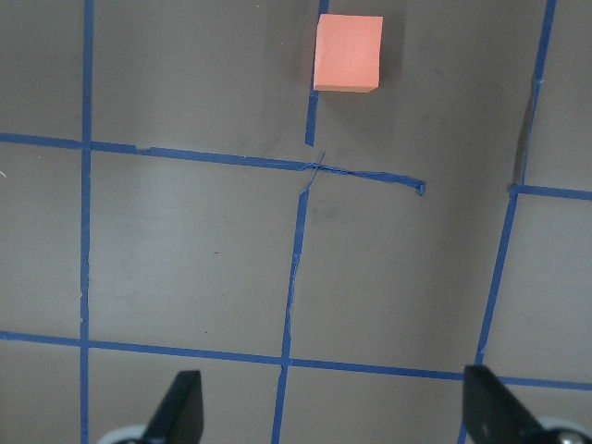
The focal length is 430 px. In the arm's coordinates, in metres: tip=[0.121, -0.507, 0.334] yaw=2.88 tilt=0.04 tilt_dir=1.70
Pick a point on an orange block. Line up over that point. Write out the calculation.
Orange block: at (348, 39)
Spot straight below the gripper: (306, 233)
Offset right in the picture ~ 0.041 m
Offset up in the picture ~ 0.193 m
Picture right, in the arm's axes = (cos(yaw), sin(yaw)) = (cos(2.88), sin(2.88)) = (-0.966, 0.259)
Picture up, in the arm's axes = (-sin(yaw), cos(yaw)) = (-0.259, -0.966)
Move = offset right * picture right + offset up * picture up = 0.041 * (-0.966, 0.259) + 0.193 * (-0.259, -0.966) = (-0.090, -0.176) m
New position = tip + move = (0.121, -0.507) + (-0.090, -0.176) = (0.031, -0.683) m
Distance to move = sqrt((-0.090)**2 + (-0.176)**2) = 0.198 m
Lined up already (within 0.02 m)? 0.198 >= 0.02, so no
